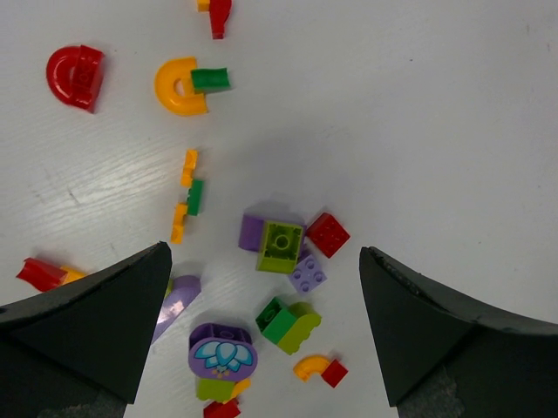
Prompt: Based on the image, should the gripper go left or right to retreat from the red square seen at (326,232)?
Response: left

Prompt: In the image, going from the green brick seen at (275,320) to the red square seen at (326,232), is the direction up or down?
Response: up

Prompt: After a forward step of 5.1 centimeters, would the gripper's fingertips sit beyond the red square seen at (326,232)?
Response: no

